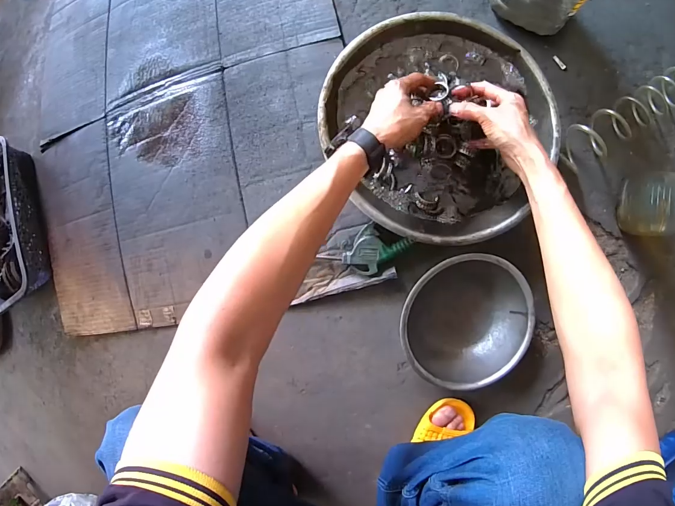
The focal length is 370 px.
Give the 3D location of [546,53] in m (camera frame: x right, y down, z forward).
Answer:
(0.348, -0.326, 0.477)

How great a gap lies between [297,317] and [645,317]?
640 mm

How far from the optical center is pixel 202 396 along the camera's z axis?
0.206 metres

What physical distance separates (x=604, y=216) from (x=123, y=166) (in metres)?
0.822

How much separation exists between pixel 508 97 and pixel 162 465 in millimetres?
476

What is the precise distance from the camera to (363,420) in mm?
561

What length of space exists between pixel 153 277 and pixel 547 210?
57.3 cm

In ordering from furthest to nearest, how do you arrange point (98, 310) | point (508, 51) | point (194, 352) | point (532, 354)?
point (98, 310)
point (532, 354)
point (508, 51)
point (194, 352)

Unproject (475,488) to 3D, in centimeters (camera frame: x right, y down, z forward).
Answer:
(9.7, 17.8, 22.0)

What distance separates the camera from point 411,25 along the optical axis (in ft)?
1.426

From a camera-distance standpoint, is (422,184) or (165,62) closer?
(422,184)

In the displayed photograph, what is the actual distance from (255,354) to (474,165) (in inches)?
14.77

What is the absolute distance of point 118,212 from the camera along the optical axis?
56.1cm

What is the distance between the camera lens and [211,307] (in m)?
0.244

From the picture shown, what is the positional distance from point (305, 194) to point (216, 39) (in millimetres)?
410

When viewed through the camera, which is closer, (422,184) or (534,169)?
(534,169)

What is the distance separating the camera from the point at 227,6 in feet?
1.695

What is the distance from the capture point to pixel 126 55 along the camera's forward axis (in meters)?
0.538

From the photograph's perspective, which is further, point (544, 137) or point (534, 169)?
point (544, 137)

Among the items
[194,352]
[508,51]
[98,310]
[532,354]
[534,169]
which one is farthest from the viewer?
[98,310]

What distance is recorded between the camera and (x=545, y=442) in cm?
21.2

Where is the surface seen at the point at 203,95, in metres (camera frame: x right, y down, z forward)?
(-0.220, -0.248, 0.529)

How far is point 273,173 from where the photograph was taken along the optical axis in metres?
0.530
